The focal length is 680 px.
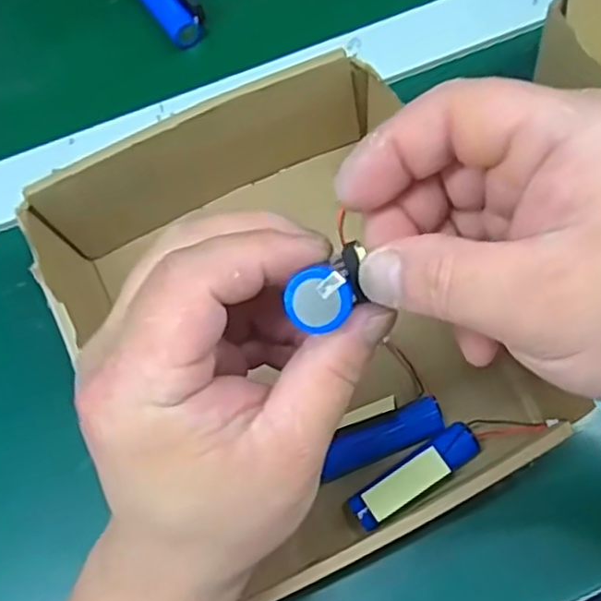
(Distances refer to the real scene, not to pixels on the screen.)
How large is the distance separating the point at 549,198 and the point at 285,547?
0.703 ft

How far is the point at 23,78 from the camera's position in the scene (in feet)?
2.891

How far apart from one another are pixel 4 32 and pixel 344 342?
0.804 meters

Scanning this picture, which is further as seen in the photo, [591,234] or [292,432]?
[292,432]

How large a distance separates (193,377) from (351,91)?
8.32 inches

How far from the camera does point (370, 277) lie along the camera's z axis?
18.9 centimetres

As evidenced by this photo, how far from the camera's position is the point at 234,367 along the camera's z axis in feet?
0.752

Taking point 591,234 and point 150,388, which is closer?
point 591,234

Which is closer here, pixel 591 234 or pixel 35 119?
pixel 591 234

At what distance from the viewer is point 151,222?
36.3cm

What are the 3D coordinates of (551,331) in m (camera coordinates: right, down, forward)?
(0.061, 0.008, 0.159)

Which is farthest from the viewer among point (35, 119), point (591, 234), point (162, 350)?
point (35, 119)

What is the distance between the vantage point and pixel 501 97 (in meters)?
0.172

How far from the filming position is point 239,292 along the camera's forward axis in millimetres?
186

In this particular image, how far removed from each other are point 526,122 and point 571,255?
3.6 cm

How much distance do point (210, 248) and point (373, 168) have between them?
5.0 cm

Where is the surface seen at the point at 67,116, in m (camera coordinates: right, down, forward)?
(-0.289, -0.231, 0.926)

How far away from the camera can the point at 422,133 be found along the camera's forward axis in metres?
0.183

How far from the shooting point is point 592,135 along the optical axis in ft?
0.524

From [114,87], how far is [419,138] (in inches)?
32.59

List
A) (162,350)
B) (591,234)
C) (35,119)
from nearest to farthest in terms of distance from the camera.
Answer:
(591,234)
(162,350)
(35,119)

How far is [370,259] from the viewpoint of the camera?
188 mm

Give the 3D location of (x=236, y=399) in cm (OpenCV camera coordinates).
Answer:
(-1.7, 2.8, 19.5)
